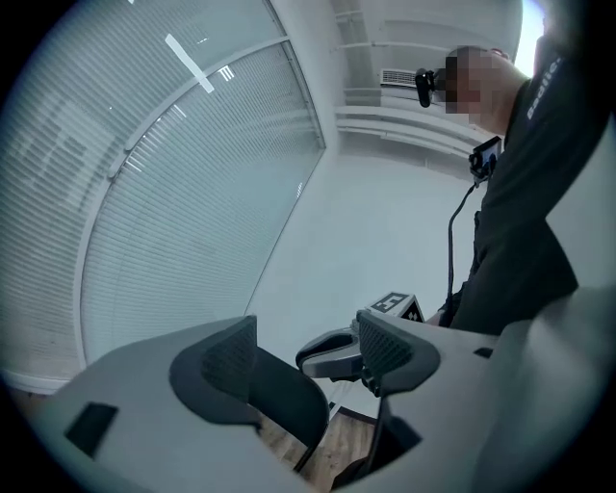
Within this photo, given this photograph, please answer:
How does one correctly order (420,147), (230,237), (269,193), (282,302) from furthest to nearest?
(420,147) > (282,302) > (269,193) > (230,237)

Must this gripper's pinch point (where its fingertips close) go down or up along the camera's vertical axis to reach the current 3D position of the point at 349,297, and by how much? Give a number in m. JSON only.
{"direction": "down", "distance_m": 0.390}

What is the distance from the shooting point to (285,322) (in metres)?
1.220

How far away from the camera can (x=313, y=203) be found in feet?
4.997

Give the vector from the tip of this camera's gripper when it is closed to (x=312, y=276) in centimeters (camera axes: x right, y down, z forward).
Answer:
(1.9, 22.4, 119.2)

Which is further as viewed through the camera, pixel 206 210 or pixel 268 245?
pixel 268 245

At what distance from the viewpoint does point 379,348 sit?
6.5cm

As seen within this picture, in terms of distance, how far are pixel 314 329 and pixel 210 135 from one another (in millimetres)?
1536

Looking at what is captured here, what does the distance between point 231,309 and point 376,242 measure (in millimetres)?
1415

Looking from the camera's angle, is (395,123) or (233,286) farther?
(395,123)

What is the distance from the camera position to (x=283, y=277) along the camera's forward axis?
1.332 meters

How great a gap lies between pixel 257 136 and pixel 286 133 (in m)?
0.320

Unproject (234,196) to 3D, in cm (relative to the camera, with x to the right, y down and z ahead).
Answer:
(-46.3, -30.6, 81.4)

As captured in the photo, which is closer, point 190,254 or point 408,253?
point 190,254

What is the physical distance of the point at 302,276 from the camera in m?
1.313

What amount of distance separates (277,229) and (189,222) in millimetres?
765

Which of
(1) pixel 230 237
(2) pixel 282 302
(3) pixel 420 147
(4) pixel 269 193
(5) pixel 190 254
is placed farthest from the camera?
(3) pixel 420 147

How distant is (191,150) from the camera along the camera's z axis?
49.7 cm

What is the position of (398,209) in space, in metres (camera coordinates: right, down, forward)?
(0.951, -0.393, 1.377)

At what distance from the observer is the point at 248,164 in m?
0.817

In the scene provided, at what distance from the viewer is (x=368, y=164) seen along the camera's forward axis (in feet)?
5.339

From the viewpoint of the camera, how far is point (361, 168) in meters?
1.619

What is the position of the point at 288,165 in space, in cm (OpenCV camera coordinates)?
(-18.1, -70.0, 114.6)

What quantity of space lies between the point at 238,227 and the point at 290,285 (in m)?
0.693

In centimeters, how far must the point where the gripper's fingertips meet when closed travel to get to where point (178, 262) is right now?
85.7

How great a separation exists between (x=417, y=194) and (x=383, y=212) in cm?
52.0

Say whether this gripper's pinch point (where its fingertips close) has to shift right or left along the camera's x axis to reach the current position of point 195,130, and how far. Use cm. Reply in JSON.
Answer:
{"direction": "left", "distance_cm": 54.3}
